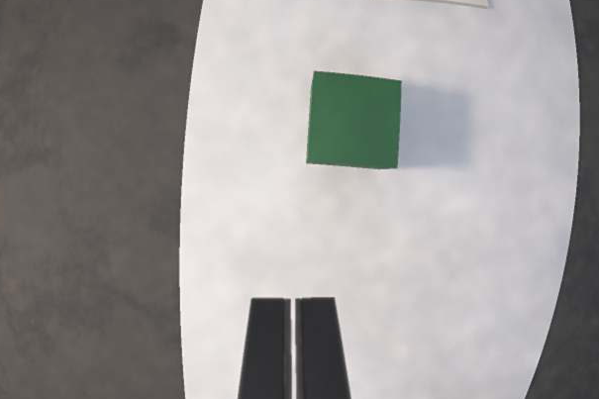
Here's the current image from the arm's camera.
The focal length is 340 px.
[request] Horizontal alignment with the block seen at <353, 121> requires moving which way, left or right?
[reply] Right.
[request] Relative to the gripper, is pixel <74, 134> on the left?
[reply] Yes.
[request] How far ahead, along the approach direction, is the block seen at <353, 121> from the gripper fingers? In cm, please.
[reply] Approximately 10.0 cm.
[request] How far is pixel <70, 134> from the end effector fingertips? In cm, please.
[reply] Approximately 21.4 cm.
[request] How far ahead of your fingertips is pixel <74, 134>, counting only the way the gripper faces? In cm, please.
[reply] Approximately 14.4 cm.
